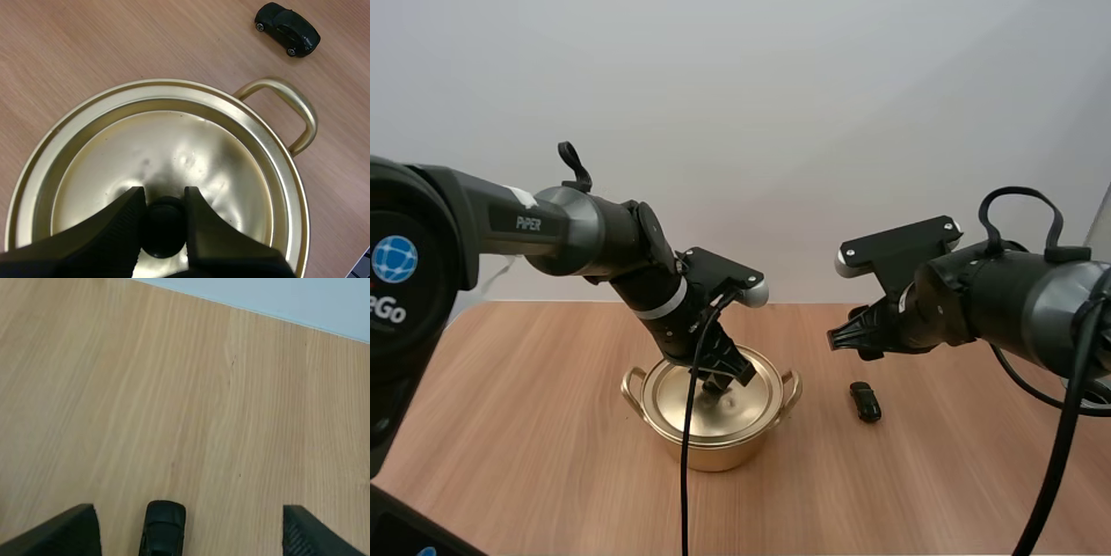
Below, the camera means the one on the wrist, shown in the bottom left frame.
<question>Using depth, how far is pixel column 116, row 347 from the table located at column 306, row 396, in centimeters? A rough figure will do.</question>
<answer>18 cm or so.</answer>
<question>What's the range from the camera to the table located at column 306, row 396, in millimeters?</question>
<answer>Roughly 333 mm.</answer>
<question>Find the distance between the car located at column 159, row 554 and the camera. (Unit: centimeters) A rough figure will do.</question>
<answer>Around 23 cm.</answer>
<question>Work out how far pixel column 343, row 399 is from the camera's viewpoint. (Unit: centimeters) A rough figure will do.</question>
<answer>About 34 cm from the camera.</answer>
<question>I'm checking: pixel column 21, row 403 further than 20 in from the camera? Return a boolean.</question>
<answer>false</answer>
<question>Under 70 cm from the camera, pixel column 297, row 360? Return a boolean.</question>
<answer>true</answer>
